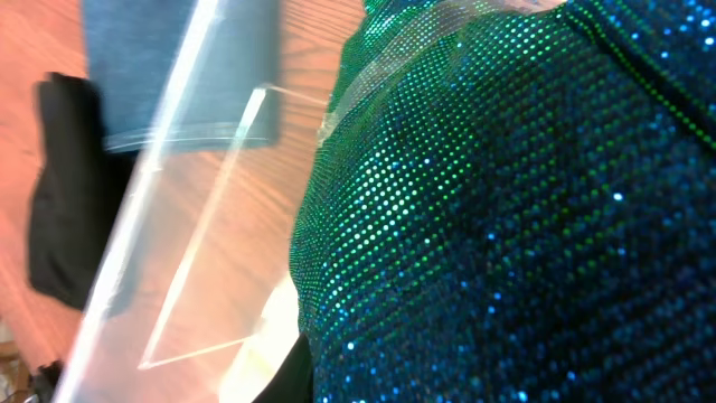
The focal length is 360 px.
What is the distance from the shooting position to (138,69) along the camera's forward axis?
30.4cm

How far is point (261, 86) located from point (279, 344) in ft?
0.705

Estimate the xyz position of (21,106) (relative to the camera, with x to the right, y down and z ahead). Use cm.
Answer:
(-48.8, -13.6, 52.7)

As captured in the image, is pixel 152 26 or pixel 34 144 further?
pixel 34 144

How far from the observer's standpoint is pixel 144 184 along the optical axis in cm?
16.4

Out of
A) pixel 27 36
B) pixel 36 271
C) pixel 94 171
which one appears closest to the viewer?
pixel 94 171

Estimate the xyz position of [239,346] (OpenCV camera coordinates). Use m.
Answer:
(-0.101, 0.128, 0.317)

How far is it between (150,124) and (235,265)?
0.139m

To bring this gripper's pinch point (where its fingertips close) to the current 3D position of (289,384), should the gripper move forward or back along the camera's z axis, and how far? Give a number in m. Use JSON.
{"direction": "back", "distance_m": 0.036}

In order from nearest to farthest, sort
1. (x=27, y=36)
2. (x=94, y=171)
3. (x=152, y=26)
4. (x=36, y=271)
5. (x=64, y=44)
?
(x=152, y=26), (x=94, y=171), (x=36, y=271), (x=64, y=44), (x=27, y=36)

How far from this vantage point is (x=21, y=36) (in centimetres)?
53.0

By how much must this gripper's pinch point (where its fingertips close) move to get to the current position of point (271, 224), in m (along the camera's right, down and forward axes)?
(-0.069, -0.014, 0.207)

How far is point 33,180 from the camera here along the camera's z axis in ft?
1.667

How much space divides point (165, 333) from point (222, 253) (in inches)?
4.68

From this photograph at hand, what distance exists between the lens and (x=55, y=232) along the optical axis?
14.42 inches

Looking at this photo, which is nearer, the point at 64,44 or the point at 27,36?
the point at 64,44

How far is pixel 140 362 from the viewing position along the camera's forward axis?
38.5cm

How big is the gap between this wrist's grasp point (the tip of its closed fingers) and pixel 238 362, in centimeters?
26.7

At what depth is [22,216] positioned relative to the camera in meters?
0.522

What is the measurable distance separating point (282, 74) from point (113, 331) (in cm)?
35.1

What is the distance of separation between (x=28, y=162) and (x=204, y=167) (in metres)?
0.369

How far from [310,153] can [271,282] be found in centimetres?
11.1

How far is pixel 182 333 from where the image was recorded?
35.3 cm

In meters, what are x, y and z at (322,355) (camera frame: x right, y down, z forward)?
(-0.006, 0.028, 0.066)

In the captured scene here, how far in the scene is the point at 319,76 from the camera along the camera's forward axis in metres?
0.281

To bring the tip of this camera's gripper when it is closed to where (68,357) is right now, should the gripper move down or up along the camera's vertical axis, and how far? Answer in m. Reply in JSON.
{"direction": "down", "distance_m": 0.166}

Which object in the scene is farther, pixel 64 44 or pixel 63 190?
pixel 64 44
